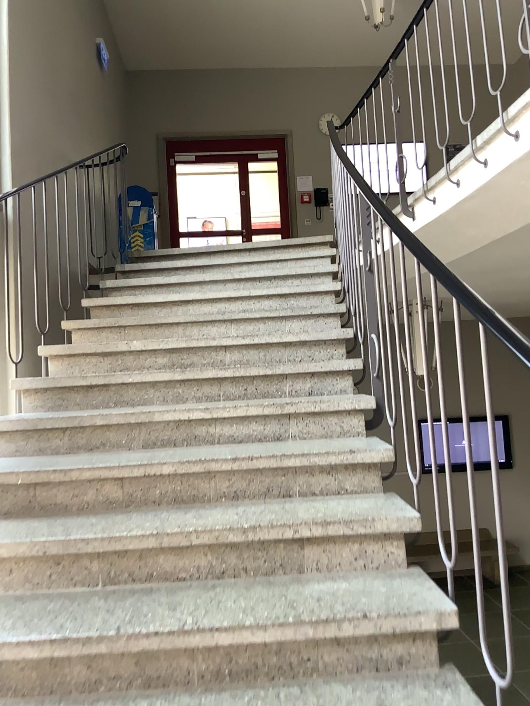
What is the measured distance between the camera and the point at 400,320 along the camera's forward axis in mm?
1944

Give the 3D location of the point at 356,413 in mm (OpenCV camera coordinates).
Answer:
(375, 279, 2395)

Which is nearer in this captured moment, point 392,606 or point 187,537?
point 392,606

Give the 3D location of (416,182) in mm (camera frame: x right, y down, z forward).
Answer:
(913, -975, 3512)

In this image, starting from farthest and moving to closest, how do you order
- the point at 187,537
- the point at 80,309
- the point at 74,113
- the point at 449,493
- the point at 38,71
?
the point at 74,113 > the point at 38,71 > the point at 80,309 > the point at 187,537 > the point at 449,493

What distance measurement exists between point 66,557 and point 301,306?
2046 millimetres

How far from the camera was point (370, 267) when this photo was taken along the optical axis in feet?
8.32

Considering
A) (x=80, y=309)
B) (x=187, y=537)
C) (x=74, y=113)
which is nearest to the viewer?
(x=187, y=537)

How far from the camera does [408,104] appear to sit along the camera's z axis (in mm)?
3512

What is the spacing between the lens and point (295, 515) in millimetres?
1833

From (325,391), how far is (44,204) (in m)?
2.19

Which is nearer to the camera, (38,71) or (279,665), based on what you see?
(279,665)

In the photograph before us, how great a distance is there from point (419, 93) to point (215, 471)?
2523 millimetres

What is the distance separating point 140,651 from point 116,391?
1.48 meters

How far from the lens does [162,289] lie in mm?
3812

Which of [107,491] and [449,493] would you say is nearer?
[449,493]

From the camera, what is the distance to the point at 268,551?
178cm

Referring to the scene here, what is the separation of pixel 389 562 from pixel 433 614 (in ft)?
0.91

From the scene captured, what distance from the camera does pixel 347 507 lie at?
1.85m

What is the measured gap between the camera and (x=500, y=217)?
3.12 meters

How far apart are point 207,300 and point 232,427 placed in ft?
4.39

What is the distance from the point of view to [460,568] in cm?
153

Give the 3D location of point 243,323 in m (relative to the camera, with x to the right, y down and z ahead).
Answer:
(-0.12, -0.13, 3.25)
